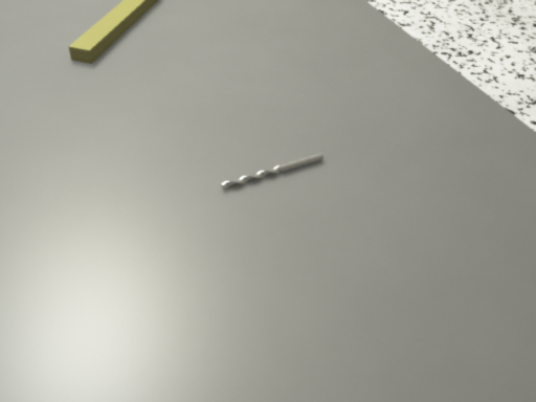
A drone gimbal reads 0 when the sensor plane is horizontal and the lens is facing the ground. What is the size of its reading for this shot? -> 48 deg.
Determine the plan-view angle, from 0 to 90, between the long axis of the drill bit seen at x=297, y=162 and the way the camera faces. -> 56 deg.
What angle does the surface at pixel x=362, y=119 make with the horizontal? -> 0 deg.
